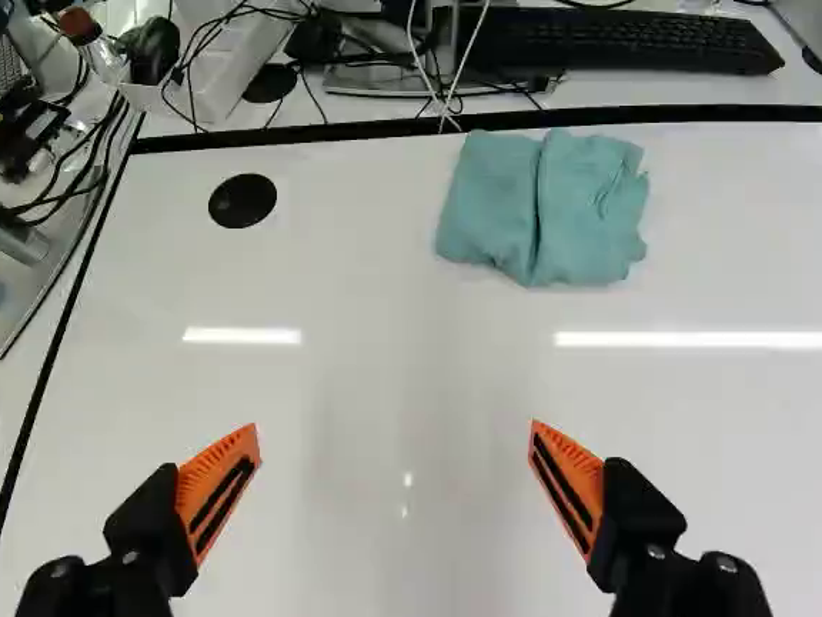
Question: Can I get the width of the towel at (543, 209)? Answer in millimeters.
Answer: I'd estimate 225 millimeters.

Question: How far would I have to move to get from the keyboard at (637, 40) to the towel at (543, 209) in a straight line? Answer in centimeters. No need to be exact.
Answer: About 32 centimeters apart.

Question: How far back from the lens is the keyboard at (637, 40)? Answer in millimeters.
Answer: Close to 438 millimeters.

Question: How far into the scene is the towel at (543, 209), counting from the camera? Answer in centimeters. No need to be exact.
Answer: 37 centimeters or so.

